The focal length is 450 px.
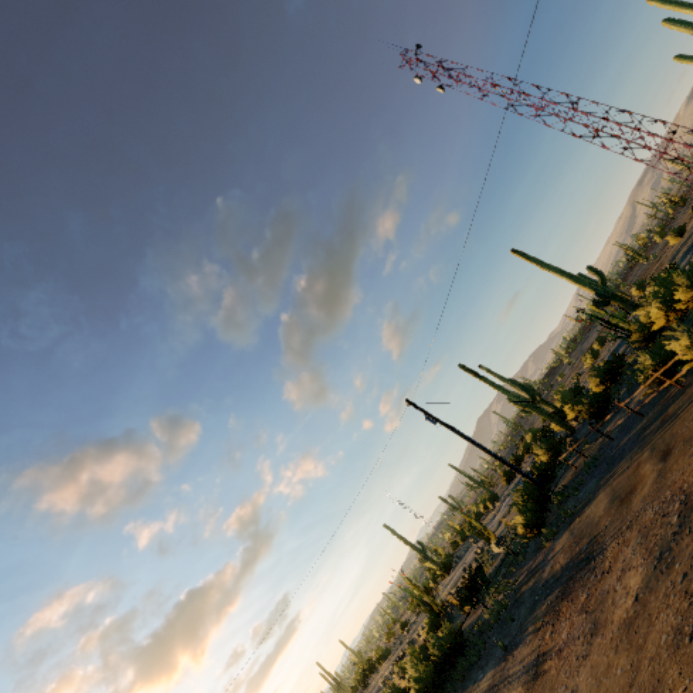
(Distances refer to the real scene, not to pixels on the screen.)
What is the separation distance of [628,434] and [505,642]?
8734 mm

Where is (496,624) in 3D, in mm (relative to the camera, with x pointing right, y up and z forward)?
(5861, -10791, 16553)

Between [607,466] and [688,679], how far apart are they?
12.6 meters

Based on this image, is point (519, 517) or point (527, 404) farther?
point (527, 404)

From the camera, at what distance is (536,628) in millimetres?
11981

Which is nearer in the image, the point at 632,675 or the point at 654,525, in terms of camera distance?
the point at 632,675

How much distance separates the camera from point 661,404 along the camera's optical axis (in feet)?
49.3

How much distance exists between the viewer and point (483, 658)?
49.5ft

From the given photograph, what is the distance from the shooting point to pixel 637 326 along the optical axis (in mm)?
23709

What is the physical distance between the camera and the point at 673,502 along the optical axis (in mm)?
8776

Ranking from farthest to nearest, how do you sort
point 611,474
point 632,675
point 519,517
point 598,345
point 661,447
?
point 598,345 → point 519,517 → point 611,474 → point 661,447 → point 632,675

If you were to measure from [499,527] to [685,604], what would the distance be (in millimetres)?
33411

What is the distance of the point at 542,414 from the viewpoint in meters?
30.3

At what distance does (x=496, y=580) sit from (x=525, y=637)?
8.86 metres

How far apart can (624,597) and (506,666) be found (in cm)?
614

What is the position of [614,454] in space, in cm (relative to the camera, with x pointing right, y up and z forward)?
(1022, -416, 1655)

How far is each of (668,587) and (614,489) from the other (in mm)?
7788

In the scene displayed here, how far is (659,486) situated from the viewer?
10292 millimetres

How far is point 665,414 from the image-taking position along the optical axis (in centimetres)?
1390

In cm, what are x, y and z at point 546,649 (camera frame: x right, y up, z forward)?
(487, -738, 1028)

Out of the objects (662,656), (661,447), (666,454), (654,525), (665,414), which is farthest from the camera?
(665,414)

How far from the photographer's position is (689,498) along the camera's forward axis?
8244 mm

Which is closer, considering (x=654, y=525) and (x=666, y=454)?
(x=654, y=525)
